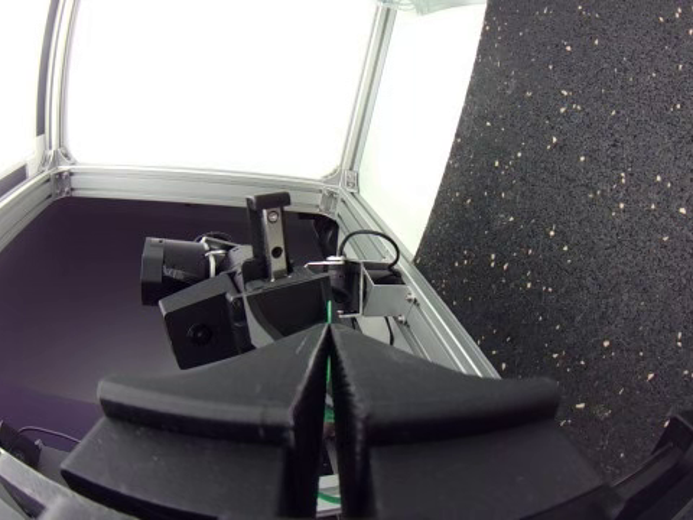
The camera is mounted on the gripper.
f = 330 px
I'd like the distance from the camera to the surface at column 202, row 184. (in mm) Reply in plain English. It's 682 mm away.
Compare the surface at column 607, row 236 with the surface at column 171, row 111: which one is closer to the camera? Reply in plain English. The surface at column 607, row 236 is in front.
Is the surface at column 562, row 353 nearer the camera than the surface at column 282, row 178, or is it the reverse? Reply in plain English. The surface at column 562, row 353, by the look of it.
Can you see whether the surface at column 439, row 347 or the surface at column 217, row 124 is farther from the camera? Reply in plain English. The surface at column 217, row 124 is farther.
